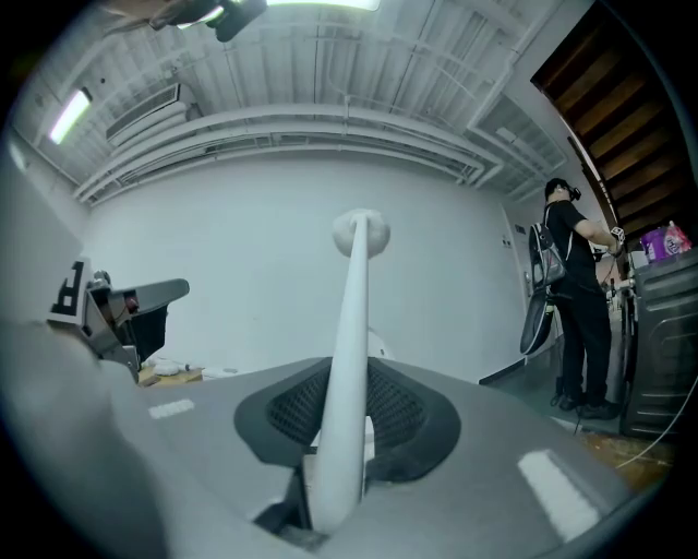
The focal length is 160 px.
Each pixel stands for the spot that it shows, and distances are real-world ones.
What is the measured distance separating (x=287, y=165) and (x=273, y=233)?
0.724m

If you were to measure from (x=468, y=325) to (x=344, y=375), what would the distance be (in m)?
1.548

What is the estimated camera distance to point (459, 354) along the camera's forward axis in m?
1.143

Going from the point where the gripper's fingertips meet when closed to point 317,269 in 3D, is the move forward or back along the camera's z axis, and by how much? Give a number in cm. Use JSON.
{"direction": "forward", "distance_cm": 101.9}

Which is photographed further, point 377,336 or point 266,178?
point 266,178

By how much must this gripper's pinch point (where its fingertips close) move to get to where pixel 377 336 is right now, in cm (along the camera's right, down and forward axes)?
(17.5, 34.1, 92.6)

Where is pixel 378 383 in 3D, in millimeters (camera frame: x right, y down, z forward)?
(16, 63, 86)

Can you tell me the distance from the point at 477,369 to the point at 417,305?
2.874 feet

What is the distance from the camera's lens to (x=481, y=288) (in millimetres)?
1323

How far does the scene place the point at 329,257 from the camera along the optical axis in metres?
1.158

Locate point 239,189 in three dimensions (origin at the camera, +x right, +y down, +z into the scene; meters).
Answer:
(-0.985, -0.761, 1.168)

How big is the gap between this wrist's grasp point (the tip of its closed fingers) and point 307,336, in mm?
1008

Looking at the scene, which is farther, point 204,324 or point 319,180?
point 319,180

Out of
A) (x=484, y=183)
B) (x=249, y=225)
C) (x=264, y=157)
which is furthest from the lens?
(x=484, y=183)

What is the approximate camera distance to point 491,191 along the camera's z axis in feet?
5.730

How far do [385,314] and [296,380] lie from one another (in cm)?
109.9

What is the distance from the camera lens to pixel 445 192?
1.524 m

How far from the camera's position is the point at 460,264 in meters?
1.335

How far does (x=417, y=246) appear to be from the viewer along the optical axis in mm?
1291

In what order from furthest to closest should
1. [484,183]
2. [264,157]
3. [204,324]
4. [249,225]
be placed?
[484,183] > [264,157] > [249,225] > [204,324]

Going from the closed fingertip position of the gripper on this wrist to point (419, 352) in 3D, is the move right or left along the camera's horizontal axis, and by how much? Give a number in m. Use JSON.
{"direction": "right", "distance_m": 0.498}

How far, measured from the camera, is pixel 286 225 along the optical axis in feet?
3.812

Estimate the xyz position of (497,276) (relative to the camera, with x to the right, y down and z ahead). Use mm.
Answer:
(1536, 1, 1401)

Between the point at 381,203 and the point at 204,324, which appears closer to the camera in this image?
the point at 204,324

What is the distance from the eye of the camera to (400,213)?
1345mm

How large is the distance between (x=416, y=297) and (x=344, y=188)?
108.2 centimetres

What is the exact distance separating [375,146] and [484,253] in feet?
5.029
